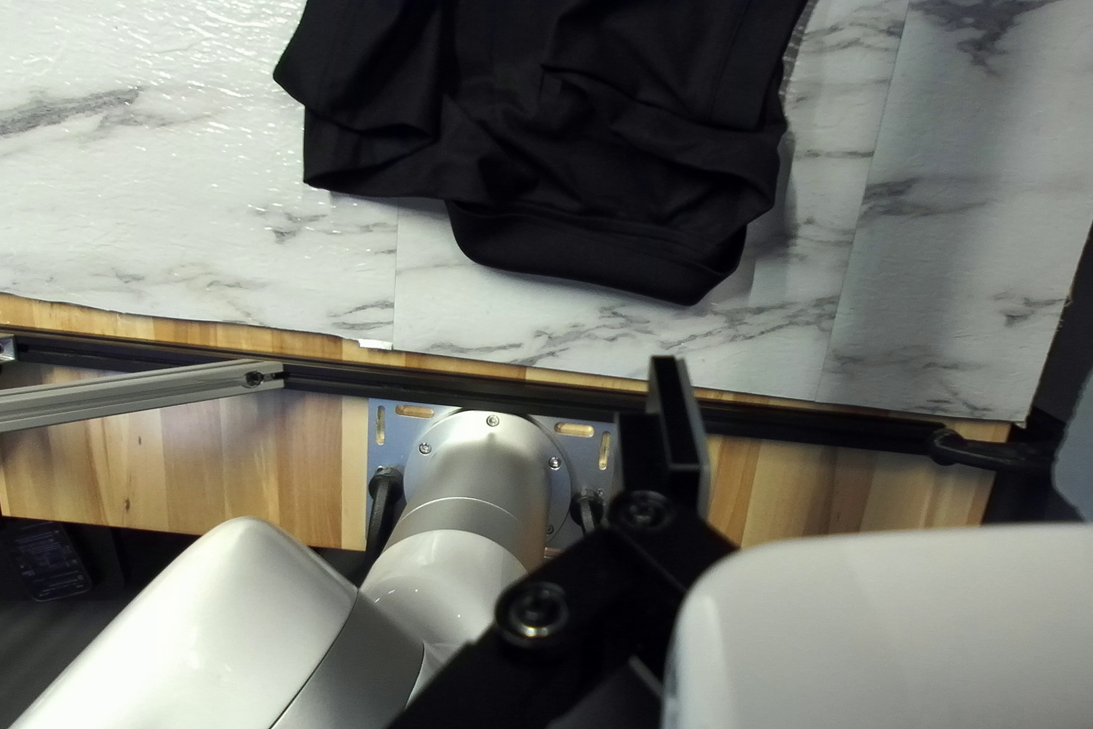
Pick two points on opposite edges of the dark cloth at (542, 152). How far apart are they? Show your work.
True size ~ 29.3 cm
Endpoints: (305, 152), (776, 152)
Size in the image = 776 - 305 = 471 px
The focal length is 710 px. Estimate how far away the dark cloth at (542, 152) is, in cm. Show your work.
Distance = focal length * true size / size in the image = 710 * 29.3 / 471 = 44.2 cm
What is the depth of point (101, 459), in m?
0.55
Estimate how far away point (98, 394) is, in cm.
42.3
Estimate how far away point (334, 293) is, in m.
0.50
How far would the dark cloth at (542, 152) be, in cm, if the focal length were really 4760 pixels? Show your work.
Distance = focal length * true size / size in the image = 4760 * 29.3 / 471 = 296.1 cm
